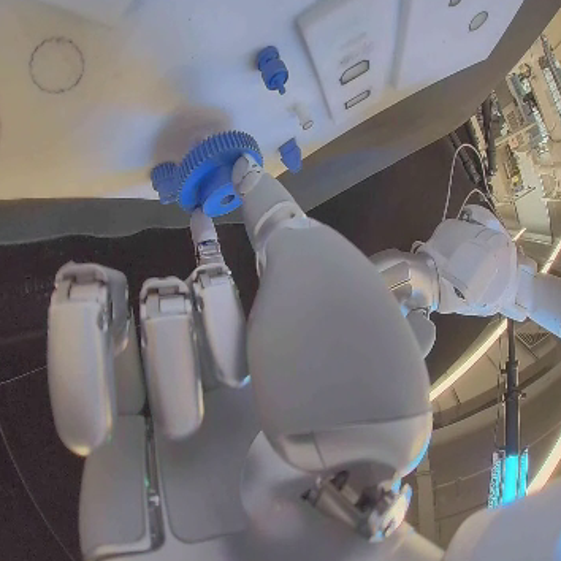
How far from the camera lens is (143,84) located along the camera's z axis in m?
0.071

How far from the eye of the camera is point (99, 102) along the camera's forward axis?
0.062m

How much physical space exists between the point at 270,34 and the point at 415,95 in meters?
0.216

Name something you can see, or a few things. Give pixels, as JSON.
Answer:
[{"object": "gear", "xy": [219, 170]}]

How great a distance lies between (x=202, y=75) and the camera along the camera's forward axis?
8.5cm

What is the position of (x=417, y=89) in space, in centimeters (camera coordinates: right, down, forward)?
(16.0, -16.6, 17.4)

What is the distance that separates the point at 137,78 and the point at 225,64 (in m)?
0.046

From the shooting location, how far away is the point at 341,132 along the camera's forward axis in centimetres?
22.4

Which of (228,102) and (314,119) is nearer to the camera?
(228,102)

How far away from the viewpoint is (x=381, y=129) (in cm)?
25.8

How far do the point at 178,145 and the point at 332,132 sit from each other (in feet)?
0.557

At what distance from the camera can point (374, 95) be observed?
154 mm

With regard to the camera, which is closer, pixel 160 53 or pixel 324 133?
pixel 160 53

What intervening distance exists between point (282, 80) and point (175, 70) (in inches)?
2.21

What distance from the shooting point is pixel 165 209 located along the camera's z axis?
0.711 ft

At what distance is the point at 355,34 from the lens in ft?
0.282

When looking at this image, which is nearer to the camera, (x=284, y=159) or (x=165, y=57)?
(x=165, y=57)

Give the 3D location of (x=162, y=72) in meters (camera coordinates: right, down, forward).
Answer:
(-0.055, -0.078, 0.071)
